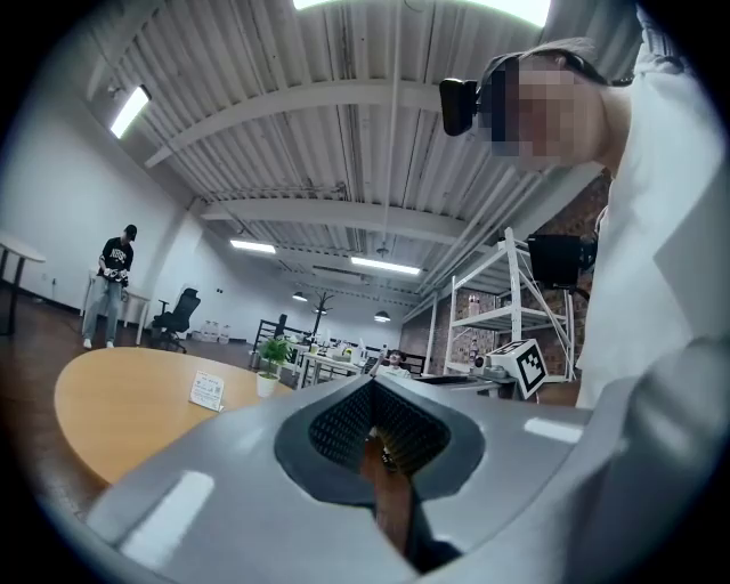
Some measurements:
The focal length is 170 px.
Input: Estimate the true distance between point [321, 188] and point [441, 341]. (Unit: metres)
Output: 3.78 m
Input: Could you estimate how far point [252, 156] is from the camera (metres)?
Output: 1.83 m
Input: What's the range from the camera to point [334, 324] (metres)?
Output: 4.95 m
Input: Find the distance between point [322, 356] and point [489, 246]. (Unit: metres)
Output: 2.98 m
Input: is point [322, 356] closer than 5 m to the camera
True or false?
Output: true
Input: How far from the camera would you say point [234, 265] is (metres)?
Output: 4.44 m
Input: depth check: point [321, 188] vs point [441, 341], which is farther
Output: point [441, 341]
